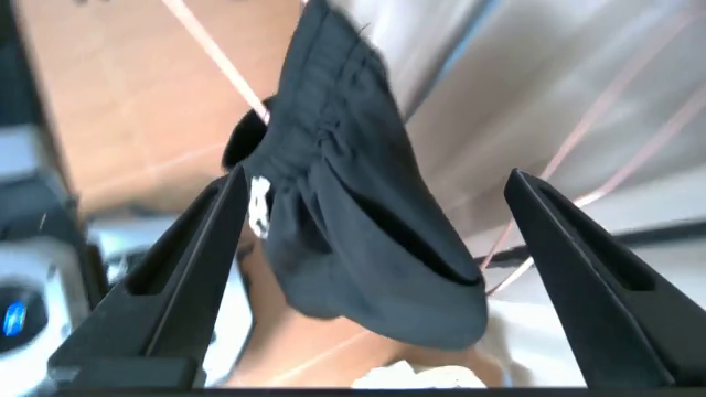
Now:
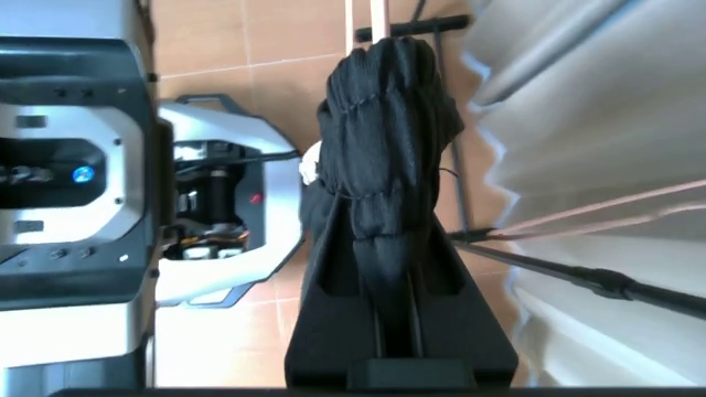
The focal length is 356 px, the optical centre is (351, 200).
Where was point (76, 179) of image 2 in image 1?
[7, 324]
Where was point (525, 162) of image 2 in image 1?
[430, 184]
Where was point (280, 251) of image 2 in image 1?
[235, 341]
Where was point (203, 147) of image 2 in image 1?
[123, 260]
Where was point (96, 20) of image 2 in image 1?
[4, 161]
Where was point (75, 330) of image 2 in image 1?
out of view
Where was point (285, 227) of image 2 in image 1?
[232, 314]
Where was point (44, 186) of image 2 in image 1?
out of view
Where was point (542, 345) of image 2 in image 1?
[501, 338]
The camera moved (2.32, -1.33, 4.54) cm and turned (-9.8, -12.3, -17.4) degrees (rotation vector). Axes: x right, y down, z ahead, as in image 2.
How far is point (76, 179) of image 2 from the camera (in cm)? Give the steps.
Match in image 1: (7, 324)
Lens distortion: too large to triangulate
Estimated depth ≈ 37.4 cm
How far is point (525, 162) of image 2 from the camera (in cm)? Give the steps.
Match in image 1: (430, 184)
Lens distortion: small
Corrected for the turn = (430, 184) rotated by (9.8, 12.3, 17.4) degrees = (528, 158)
Disparity in y = 158 - 162 = -4 px, too small to triangulate
Estimated depth ≈ 98.8 cm
